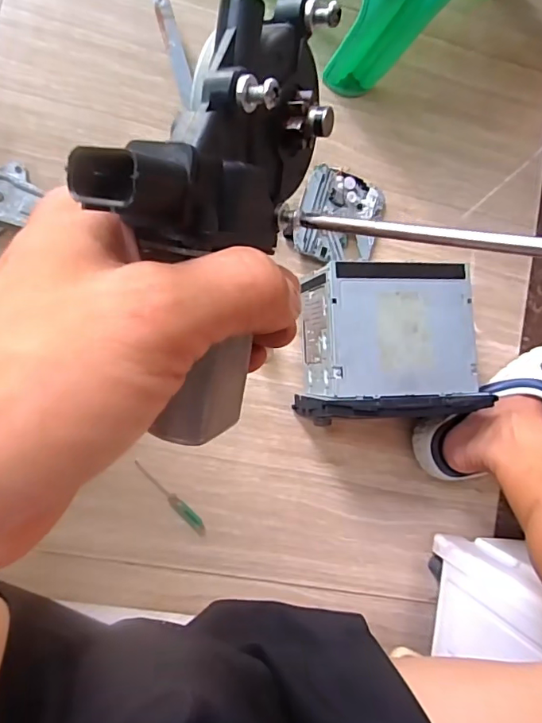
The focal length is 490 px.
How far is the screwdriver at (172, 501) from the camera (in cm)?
62.7
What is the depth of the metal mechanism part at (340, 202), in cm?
65.7
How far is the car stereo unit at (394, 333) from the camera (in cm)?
60.5
